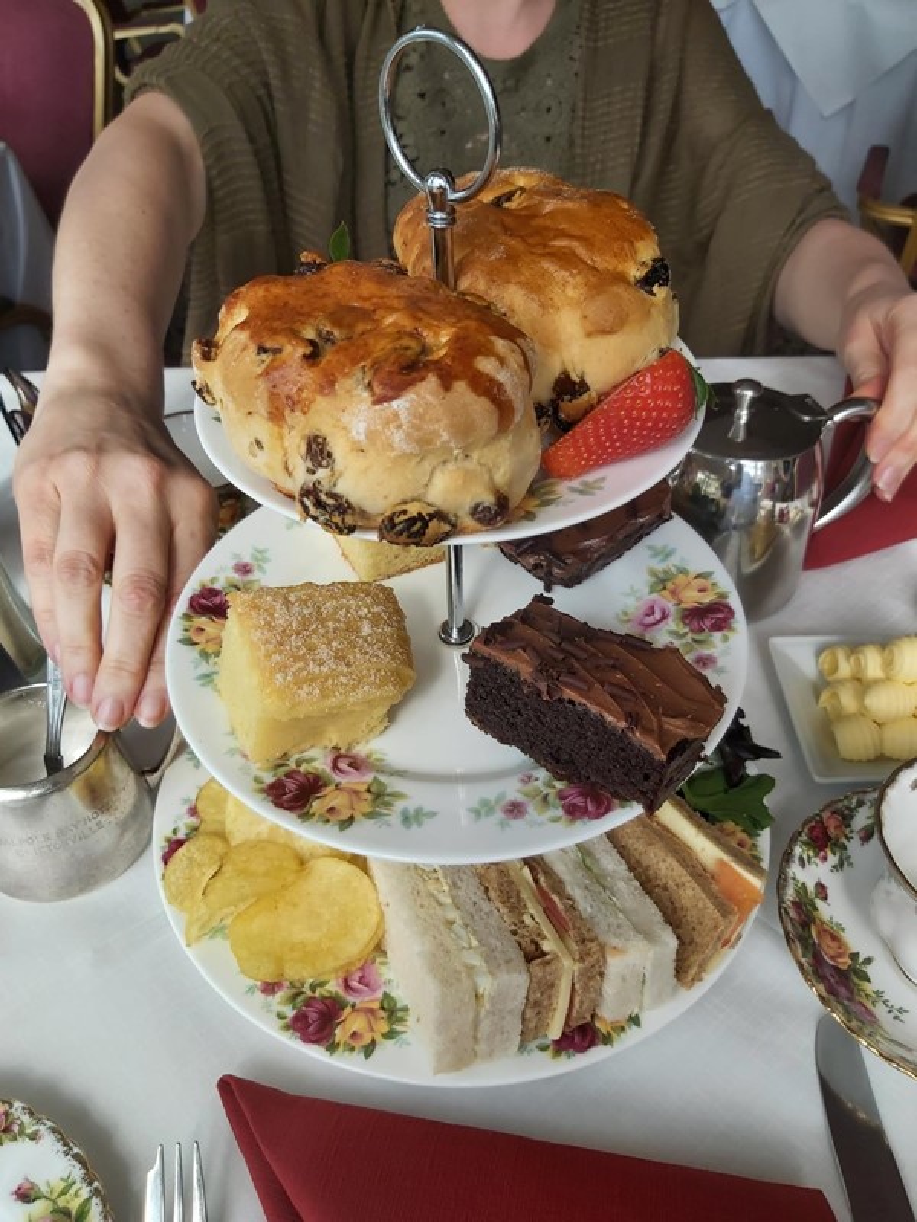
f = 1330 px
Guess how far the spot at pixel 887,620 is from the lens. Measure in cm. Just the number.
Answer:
67.2
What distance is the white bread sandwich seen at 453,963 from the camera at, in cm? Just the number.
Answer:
48.6
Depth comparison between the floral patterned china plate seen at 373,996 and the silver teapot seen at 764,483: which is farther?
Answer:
silver teapot
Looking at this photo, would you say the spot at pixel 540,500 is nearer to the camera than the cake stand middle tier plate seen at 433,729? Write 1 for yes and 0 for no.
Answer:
1
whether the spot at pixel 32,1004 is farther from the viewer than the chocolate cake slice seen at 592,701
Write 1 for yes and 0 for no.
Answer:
1
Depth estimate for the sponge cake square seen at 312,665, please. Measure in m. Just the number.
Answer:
0.461
